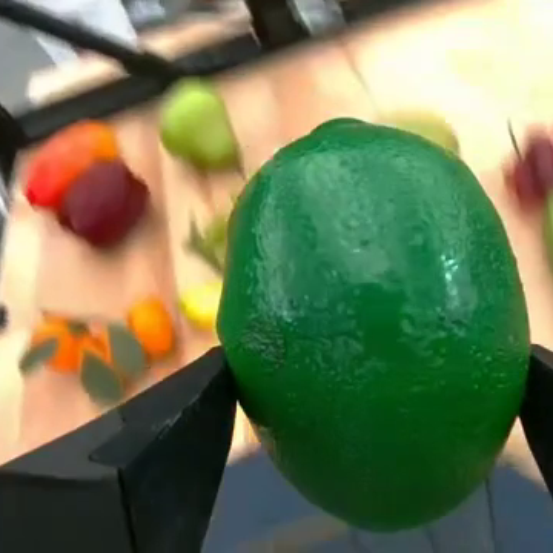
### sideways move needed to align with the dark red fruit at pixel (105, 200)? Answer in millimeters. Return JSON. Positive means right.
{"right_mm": -208}

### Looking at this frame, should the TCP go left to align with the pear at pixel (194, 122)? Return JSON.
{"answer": true}

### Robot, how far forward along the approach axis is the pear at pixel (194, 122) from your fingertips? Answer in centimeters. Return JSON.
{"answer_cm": 40.3}

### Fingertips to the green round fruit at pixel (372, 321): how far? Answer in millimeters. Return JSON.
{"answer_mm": 33}

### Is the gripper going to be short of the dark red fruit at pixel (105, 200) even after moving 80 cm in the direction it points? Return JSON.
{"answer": false}

